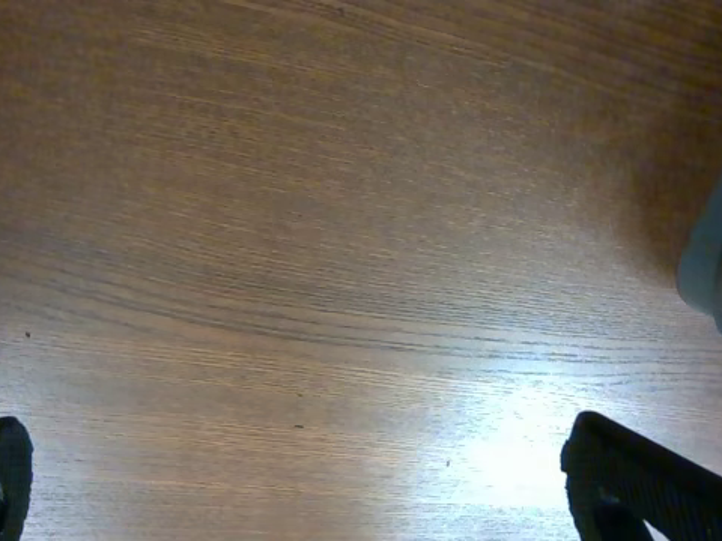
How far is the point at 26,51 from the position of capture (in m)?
0.204

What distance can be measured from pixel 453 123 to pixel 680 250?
0.549 feet

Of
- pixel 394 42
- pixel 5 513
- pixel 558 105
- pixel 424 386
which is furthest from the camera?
pixel 424 386

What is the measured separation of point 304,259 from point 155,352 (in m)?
0.097

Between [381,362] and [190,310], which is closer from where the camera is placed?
[190,310]

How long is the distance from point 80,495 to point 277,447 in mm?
121

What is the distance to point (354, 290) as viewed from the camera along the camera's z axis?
273 millimetres

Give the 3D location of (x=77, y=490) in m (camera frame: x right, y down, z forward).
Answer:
(-0.169, 0.132, 0.276)

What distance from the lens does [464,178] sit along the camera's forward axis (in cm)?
26.5

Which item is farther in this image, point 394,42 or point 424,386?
point 424,386

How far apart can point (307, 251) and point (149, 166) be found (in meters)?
0.090

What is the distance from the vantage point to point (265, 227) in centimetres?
25.1

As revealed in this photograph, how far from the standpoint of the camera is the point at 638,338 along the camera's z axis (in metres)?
0.323

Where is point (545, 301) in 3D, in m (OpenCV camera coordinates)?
(0.109, 0.018, 0.300)

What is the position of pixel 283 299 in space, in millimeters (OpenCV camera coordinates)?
(-43, 16, 266)

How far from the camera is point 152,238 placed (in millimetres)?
241

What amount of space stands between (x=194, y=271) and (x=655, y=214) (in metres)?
0.264

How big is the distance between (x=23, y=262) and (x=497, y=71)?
257 millimetres

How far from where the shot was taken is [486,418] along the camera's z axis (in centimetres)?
31.9

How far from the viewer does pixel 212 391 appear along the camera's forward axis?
27.4cm

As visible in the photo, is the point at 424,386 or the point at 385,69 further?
the point at 424,386

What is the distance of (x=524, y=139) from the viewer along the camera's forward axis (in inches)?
10.45

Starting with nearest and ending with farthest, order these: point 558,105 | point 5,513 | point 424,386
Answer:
point 5,513
point 558,105
point 424,386
